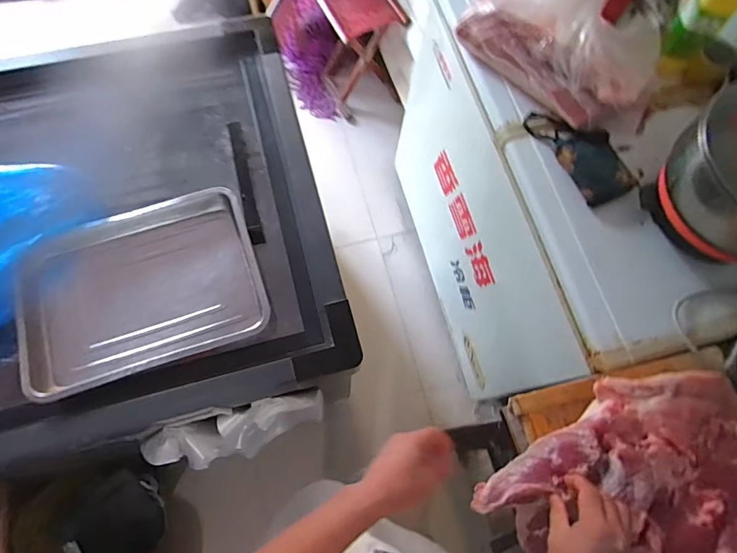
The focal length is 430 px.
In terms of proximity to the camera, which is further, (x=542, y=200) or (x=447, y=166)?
(x=447, y=166)

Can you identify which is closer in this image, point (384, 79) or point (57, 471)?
point (57, 471)

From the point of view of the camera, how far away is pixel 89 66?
0.968 meters

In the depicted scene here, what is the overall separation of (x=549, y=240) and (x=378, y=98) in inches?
55.76

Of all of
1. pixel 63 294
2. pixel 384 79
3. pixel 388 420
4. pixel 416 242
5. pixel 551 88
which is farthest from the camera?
pixel 384 79

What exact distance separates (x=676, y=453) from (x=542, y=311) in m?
0.370

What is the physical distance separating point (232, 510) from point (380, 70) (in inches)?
74.02

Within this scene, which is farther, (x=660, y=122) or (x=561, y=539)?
(x=660, y=122)

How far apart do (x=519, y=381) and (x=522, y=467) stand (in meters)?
0.621

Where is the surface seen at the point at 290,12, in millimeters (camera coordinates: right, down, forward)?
(-351, -1196, 1959)

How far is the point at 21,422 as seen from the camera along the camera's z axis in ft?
2.265

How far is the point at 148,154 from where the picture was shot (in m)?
0.893

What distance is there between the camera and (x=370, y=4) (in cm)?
170.5

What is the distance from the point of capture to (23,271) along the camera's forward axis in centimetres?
74.2

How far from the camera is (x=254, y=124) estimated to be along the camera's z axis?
0.935 meters

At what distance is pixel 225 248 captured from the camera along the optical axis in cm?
81.3

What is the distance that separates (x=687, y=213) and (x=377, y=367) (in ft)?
3.516

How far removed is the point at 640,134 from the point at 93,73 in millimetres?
1194

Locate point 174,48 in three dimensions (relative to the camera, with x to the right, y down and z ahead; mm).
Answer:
(-436, -512, 974)

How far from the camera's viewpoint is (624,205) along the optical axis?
85.4 centimetres

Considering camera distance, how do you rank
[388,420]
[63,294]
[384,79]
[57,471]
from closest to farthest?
[63,294]
[57,471]
[388,420]
[384,79]

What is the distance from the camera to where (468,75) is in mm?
1019

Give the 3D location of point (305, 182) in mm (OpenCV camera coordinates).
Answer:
(-126, -188, 861)
